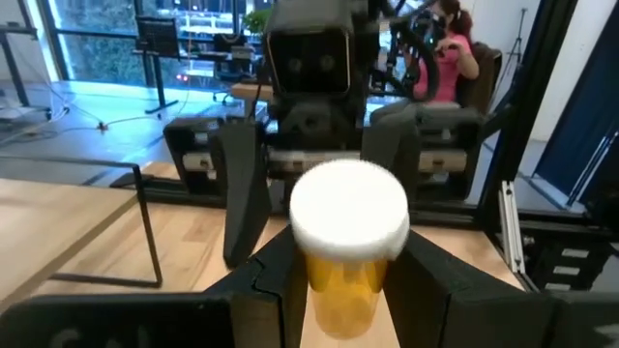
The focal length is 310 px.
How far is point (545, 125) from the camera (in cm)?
311.4
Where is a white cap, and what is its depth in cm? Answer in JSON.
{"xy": [349, 204], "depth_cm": 6.6}
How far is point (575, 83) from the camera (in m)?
2.795
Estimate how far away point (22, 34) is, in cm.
341.0
